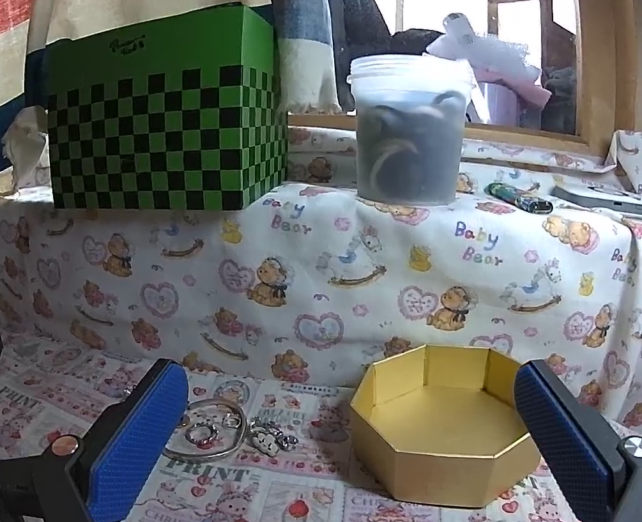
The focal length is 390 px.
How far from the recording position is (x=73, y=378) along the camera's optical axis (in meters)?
0.267

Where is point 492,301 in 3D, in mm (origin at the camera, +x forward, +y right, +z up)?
(255, 119, -29)

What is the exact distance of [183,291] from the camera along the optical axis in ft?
0.952

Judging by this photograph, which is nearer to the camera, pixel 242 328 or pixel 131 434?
pixel 131 434

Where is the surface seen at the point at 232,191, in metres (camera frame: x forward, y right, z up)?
(0.237, -0.056, 0.042)

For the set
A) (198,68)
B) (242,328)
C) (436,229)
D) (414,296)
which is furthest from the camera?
(242,328)

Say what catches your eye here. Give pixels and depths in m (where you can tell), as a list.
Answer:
- gold box [442, 441]: 0.221 m
- large bangle [209, 451]
- lighter [519, 199]: 0.265 m

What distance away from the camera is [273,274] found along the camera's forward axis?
10.75 inches

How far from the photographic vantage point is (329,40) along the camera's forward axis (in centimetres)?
27.7

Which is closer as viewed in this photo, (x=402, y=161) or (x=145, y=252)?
(x=402, y=161)

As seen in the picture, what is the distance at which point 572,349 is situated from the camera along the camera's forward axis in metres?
0.255

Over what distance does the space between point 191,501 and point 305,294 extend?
158mm

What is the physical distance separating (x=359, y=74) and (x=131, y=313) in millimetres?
259

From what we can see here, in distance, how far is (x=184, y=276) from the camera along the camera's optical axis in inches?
11.26

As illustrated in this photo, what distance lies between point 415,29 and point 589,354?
0.444 meters

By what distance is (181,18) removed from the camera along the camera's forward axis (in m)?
0.201

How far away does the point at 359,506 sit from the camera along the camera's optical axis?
18.1cm

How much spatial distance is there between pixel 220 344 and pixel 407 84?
236 millimetres
